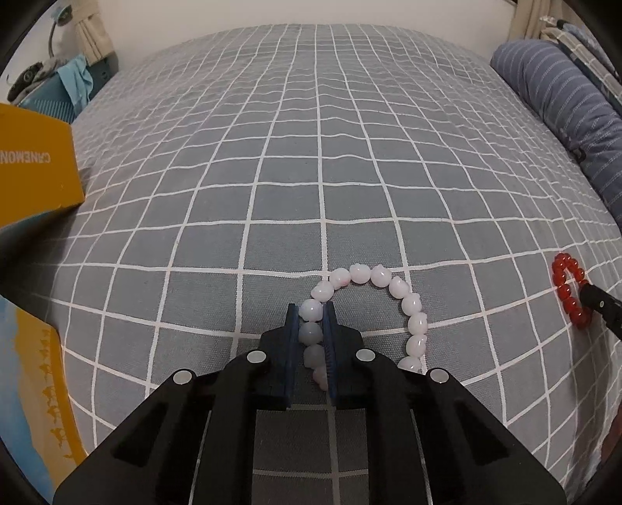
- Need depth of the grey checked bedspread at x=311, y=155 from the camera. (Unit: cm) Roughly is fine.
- 19 centimetres.
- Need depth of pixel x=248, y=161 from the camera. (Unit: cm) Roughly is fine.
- 19 centimetres.
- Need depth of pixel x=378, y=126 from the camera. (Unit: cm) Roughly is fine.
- 23 centimetres.
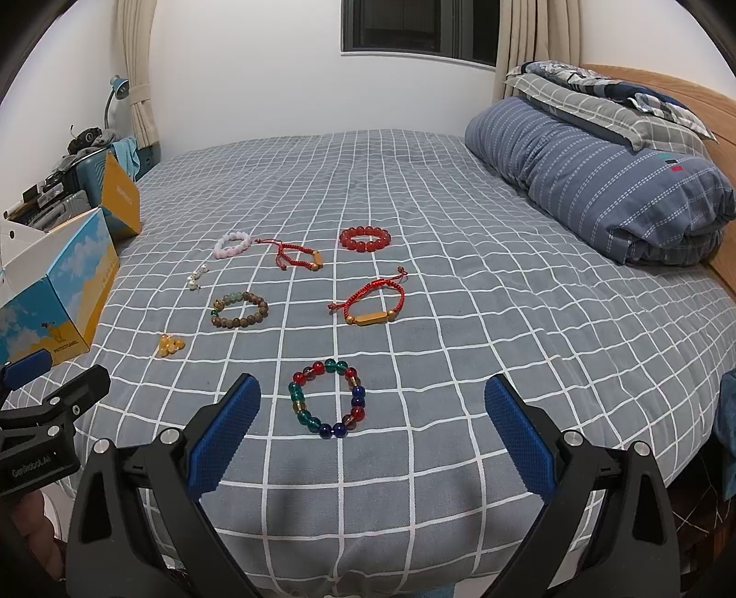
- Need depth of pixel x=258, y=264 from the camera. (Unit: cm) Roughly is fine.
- 34 centimetres.
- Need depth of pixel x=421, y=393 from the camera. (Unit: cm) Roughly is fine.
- 21 centimetres.
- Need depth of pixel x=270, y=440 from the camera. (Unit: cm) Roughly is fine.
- 17 centimetres.
